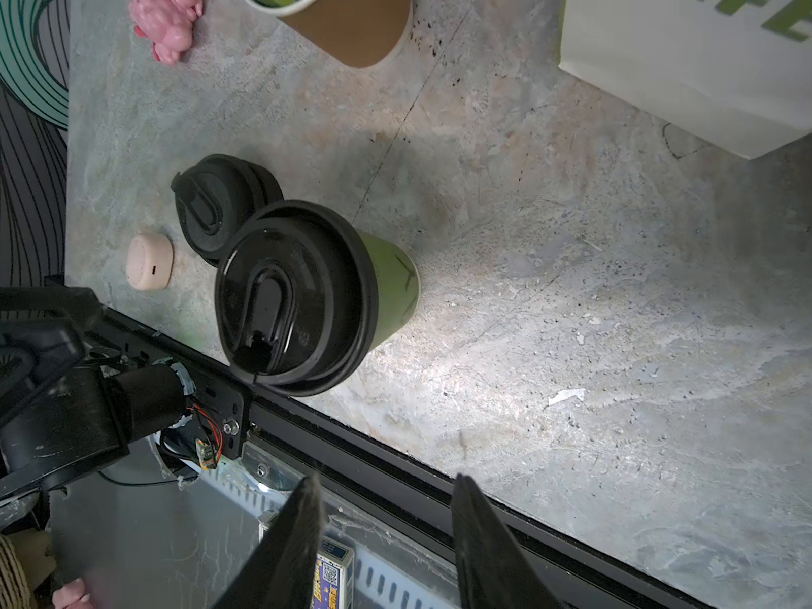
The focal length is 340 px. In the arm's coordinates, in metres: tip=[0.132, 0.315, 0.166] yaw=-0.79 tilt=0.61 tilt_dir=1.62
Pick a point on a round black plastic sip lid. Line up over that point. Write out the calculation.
Round black plastic sip lid: at (294, 282)
Spot straight below the gripper: (487, 361)
Offset right in the picture ~ -0.058 m
Offset up in the picture ~ 0.053 m
Picture right, in the arm's axes = (cos(yaw), sin(yaw)) = (cos(-0.79), sin(-0.79)) = (0.704, -0.710)
Picture up, in the arm's axes = (-sin(yaw), cos(yaw)) = (0.710, 0.704)
Move = offset right * picture right + offset up * picture up = -0.058 * (0.704, -0.710) + 0.053 * (0.710, 0.704) = (-0.003, 0.078) m
New position = tip + move = (0.132, 0.315) + (-0.003, 0.078) = (0.129, 0.393) m
Distance to move = sqrt((-0.003)**2 + 0.078**2) = 0.078 m
Lined up to begin with (within 0.02 m)? 0.078 >= 0.02, so no
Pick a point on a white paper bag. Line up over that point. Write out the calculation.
White paper bag: at (744, 70)
Spot straight below the gripper: (487, 361)
Offset right in the picture ~ 0.098 m
Offset up in the picture ~ 0.123 m
Picture right, in the arm's axes = (cos(yaw), sin(yaw)) = (cos(-0.79), sin(-0.79)) = (0.704, -0.710)
Picture up, in the arm's axes = (-sin(yaw), cos(yaw)) = (0.710, 0.704)
Move = offset right * picture right + offset up * picture up = 0.098 * (0.704, -0.710) + 0.123 * (0.710, 0.704) = (0.156, 0.017) m
New position = tip + move = (0.132, 0.315) + (0.156, 0.017) = (0.288, 0.332) m
Distance to move = sqrt(0.156**2 + 0.017**2) = 0.157 m
Lined up to begin with (within 0.02 m)? 0.157 >= 0.02, so no
